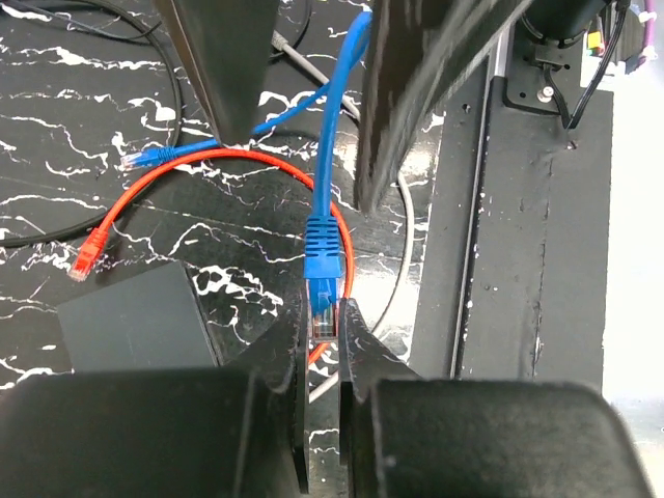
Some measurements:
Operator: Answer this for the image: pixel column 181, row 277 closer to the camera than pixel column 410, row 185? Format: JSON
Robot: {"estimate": true}
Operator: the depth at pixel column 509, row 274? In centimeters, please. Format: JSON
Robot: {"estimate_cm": 34.9}
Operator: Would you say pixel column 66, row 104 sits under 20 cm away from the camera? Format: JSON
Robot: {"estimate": false}
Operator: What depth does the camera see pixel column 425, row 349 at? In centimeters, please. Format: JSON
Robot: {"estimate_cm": 33.7}
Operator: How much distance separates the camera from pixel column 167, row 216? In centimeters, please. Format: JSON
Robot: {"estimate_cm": 34.9}
